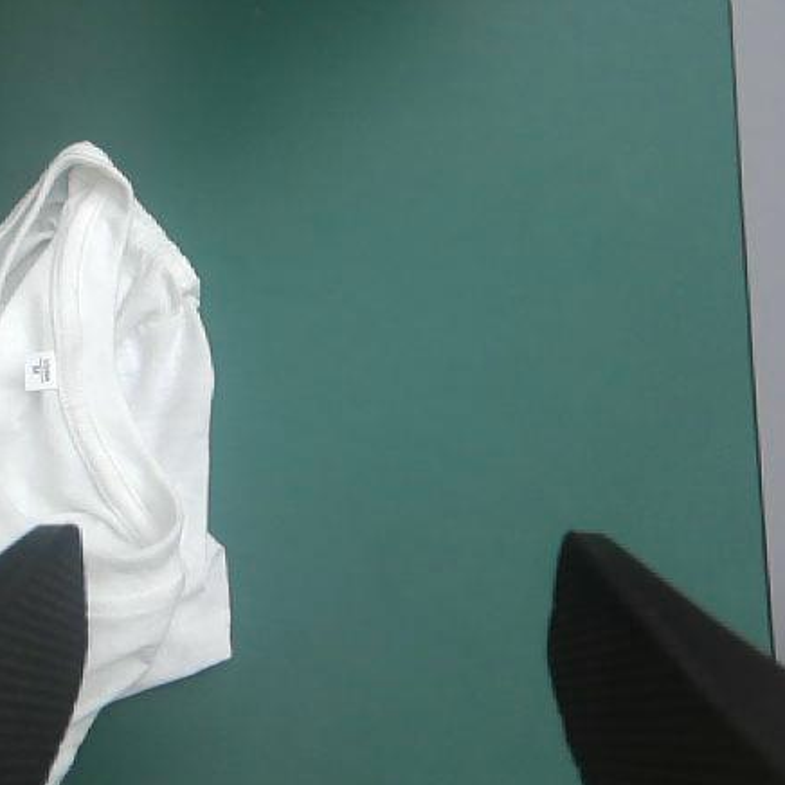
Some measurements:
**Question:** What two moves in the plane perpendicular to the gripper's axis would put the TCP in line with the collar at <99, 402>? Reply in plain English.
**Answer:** To center the collar at <99, 402> on the tool axis, the gripper moves 9.1 cm left and 7.7 cm down.

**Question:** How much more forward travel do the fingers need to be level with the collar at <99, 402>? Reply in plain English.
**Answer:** The approach depth from the fingertips to the collar at <99, 402> is about 24.2 cm.

